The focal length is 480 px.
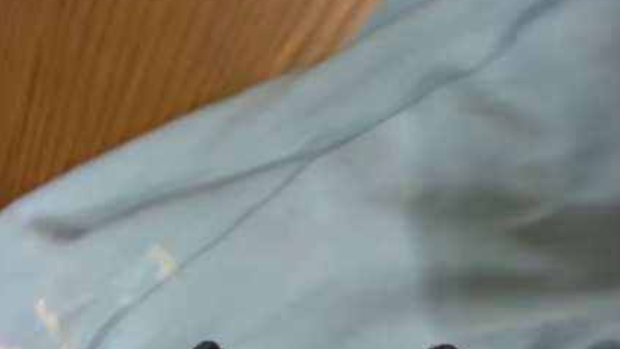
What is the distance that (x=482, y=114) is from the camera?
17.8cm

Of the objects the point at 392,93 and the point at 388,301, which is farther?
the point at 388,301

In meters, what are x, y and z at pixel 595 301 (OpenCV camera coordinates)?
(0.110, 0.049, 0.178)

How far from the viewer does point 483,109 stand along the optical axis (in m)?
0.178

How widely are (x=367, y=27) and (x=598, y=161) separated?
98mm

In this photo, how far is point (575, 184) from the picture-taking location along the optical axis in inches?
6.73

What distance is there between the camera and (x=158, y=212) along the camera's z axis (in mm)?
257

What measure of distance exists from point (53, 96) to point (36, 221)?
0.277 feet

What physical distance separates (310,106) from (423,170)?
2.17 inches

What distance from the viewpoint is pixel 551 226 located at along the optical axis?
178mm

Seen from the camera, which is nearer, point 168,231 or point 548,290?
point 548,290

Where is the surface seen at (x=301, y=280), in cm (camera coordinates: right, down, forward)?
(-0.4, 5.1, 23.0)

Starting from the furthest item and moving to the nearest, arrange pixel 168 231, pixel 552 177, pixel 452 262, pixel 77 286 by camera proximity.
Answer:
pixel 77 286 > pixel 168 231 > pixel 452 262 > pixel 552 177

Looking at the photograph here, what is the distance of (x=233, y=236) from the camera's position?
9.47 inches

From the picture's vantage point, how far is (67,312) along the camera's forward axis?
311mm

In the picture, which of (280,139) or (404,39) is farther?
(280,139)

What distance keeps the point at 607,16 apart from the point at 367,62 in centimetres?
8.4

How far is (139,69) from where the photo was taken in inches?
9.36

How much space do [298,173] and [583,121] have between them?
115 millimetres

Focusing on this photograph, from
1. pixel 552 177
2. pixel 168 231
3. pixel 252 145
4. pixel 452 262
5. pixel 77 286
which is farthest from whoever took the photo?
pixel 77 286

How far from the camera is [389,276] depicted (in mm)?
210

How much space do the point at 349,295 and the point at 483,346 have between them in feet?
0.205

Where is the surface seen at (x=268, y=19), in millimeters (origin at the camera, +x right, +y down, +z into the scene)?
(-17, -65, 204)
